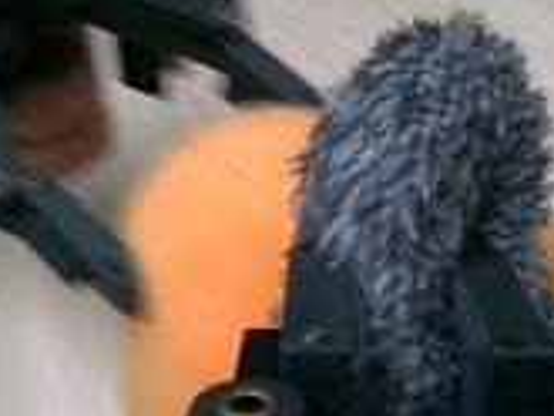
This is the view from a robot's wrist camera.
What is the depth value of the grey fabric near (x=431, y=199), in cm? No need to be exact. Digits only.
9
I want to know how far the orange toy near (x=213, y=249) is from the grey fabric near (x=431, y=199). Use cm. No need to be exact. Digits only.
8
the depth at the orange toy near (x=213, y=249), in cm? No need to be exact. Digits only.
16
